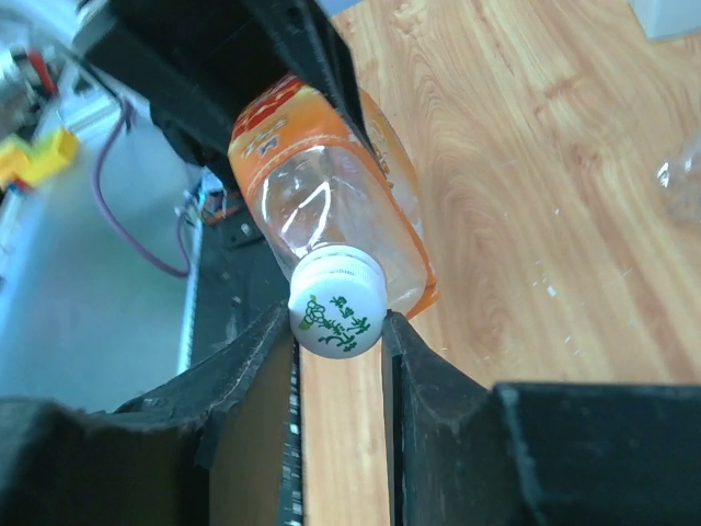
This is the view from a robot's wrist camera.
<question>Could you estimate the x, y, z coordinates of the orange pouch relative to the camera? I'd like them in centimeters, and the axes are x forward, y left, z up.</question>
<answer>[17.8, 2.6, 5.2]</answer>
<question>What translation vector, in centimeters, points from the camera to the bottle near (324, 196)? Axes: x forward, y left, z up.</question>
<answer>[16.2, 1.1, 2.2]</answer>
